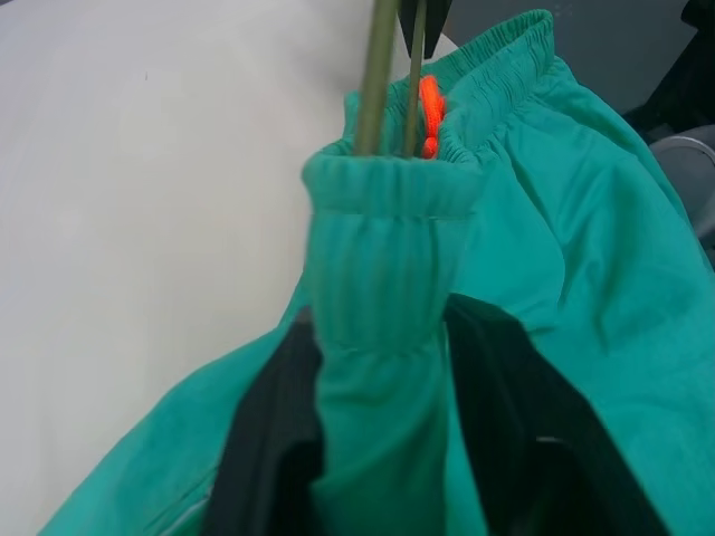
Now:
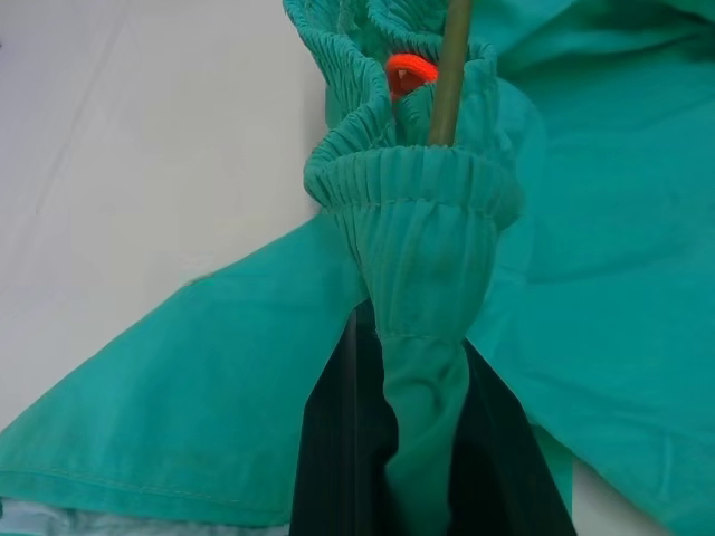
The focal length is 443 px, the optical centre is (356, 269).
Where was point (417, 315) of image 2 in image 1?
moved
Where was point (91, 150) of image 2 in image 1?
out of view
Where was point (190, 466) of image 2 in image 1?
out of view
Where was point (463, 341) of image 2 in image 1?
on the gripper
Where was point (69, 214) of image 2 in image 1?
out of view
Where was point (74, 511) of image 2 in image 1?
out of view
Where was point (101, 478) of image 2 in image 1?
out of view
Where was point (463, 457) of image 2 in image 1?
on the gripper
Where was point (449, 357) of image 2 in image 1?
on the gripper
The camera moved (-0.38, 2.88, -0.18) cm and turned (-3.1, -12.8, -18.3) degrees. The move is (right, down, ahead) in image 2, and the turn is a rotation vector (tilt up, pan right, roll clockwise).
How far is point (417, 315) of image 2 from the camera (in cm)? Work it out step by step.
Same point in image 1: it moved, so can't triangulate
Estimated depth ~ 6.1 cm
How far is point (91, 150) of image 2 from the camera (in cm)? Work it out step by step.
Same point in image 1: out of view, so can't triangulate
Estimated depth ~ 27.5 cm
